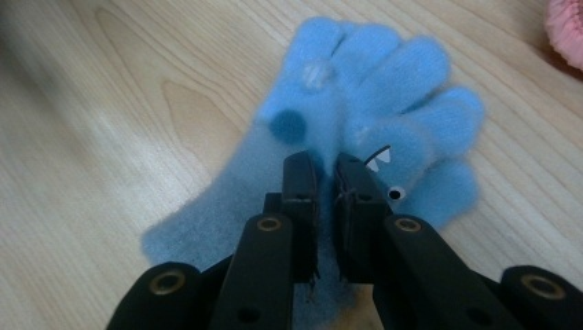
Judging from the image, how far is the blue glove at (384,88) from pixel (535,183)?
(A) 0.074m
(B) 0.040m
(C) 0.137m
Answer: (A) 0.074m
Not the pixel distance, the real one: how far is pixel (497,102) from pixel (352,264)?
(A) 0.045m
(B) 0.097m
Answer: (B) 0.097m
I'd like to know which is nearer the camera: the blue glove at (384,88) or pixel (497,102).
(A) pixel (497,102)
(B) the blue glove at (384,88)
Answer: (B) the blue glove at (384,88)
Tell me the distance between pixel (249,230) and pixel (191,252).
(A) 0.038m
(B) 0.065m
(C) 0.184m
(D) 0.109m
Answer: (A) 0.038m
What's the distance from my viewpoint to pixel (352,264)?
(A) 0.078m
(B) 0.052m
Answer: (A) 0.078m
How far away does pixel (535,183) sit from the point where this was shot?
(A) 0.231m
(B) 0.057m
(C) 0.114m
(D) 0.028m
Answer: (C) 0.114m
What is the Euclidean distance between pixel (373,124) and pixel (388,142) (meters)?
Answer: 0.008m.
